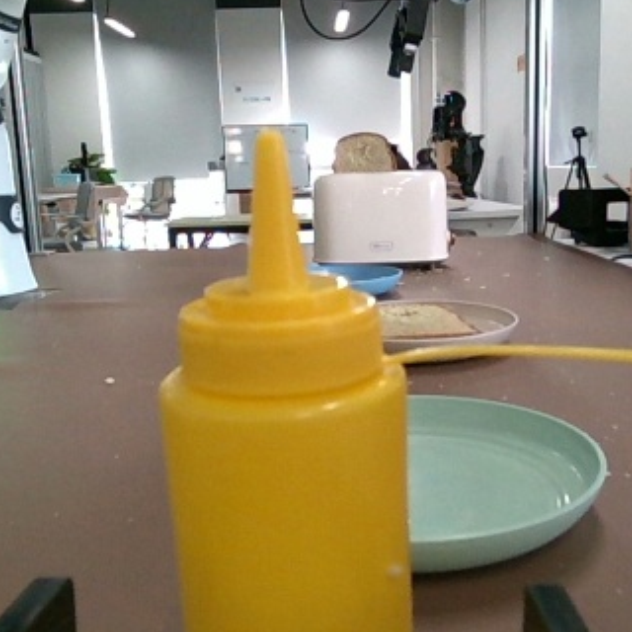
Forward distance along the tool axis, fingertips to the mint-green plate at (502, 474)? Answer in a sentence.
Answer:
Only counting the approach direction, the mint-green plate at (502, 474) is forward of the fingertip plane by 23.9 cm.
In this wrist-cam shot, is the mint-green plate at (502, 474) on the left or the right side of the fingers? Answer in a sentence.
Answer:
For alignment with the mint-green plate at (502, 474), the direction of travel is right.
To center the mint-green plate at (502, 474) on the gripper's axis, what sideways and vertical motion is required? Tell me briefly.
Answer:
Shift 9.1 cm to the right and 5.1 cm down.
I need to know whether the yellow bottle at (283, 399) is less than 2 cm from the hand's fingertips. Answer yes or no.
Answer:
no
